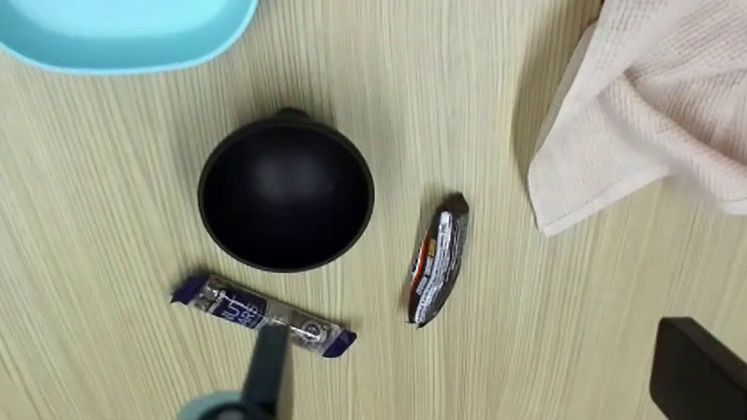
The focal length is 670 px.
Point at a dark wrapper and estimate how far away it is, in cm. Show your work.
Location: (438, 262)
Endpoints: (418, 251), (459, 269)
Size in the image = √((459 - 418)² + (269 - 251)²) = 45 px
Physical size ≈ 3.8 cm
Distance from the camera = focal length · physical size / size in the image = 670 · 3.8 / 45 = 56.6 cm
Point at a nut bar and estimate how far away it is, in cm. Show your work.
Location: (236, 302)
Endpoints: (179, 283), (350, 344)
Size in the image = √((350 - 179)² + (344 - 283)²) = 182 px
Physical size ≈ 16.2 cm
Distance from the camera = focal length · physical size / size in the image = 670 · 16.2 / 182 = 59.6 cm
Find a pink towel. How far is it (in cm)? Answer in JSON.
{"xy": [729, 87], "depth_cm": 49.6}
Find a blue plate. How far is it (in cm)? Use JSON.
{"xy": [110, 4], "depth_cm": 43.7}
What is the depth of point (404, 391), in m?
0.679
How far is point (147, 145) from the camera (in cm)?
49.7
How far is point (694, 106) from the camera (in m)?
0.508
